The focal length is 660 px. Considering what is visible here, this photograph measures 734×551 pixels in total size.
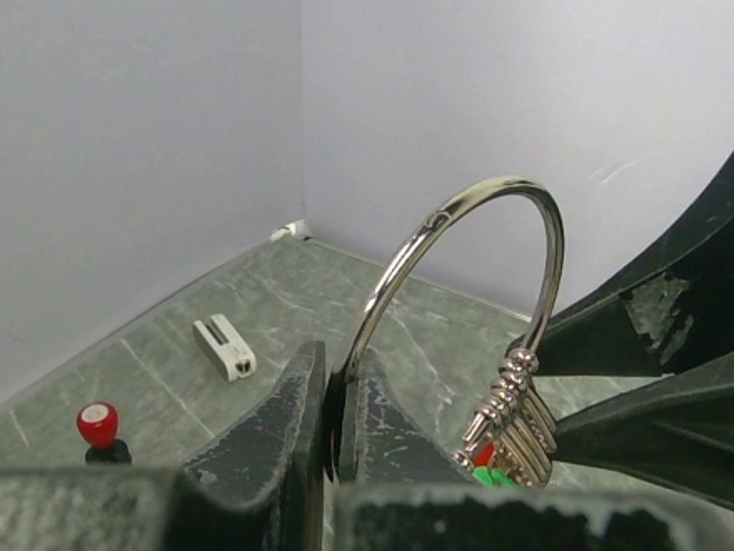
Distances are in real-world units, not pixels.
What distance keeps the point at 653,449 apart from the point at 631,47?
2.004 feet

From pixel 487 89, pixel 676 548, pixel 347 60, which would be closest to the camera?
pixel 676 548

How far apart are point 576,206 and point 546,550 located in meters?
0.83

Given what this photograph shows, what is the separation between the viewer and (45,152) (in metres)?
0.67

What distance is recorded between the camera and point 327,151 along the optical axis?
994 millimetres

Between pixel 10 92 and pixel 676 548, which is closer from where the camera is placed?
pixel 676 548

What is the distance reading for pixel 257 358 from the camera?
0.78 m

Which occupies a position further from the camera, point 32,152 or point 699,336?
point 32,152

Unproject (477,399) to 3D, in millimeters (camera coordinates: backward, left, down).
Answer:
(-732, -125, 140)

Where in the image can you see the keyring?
(482, 191)

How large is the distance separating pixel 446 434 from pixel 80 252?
458 mm

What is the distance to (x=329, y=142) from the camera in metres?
0.99

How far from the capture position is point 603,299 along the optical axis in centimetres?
23.7

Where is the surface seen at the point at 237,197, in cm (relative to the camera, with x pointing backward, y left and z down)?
(-93.8, 18.5, -11.1)

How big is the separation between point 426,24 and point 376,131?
168mm

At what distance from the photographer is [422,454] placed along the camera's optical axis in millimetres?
85

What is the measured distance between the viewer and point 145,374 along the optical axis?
747mm

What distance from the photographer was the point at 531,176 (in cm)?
83.4
